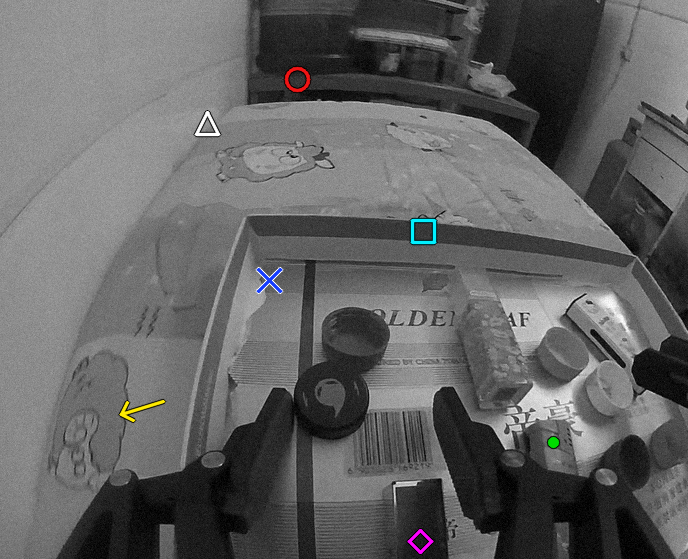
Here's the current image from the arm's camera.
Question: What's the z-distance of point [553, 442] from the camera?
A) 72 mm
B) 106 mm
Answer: B) 106 mm

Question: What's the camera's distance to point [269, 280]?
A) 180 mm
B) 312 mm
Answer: A) 180 mm

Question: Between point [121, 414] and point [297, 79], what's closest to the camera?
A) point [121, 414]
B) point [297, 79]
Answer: A) point [121, 414]

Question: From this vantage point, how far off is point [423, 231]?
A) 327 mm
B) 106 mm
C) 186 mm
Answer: C) 186 mm

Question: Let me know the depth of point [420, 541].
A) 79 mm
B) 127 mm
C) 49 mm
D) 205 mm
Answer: A) 79 mm

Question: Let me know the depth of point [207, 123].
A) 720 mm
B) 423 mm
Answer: B) 423 mm

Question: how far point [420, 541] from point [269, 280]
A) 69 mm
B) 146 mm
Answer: B) 146 mm

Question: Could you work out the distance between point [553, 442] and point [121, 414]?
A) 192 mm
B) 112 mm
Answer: A) 192 mm

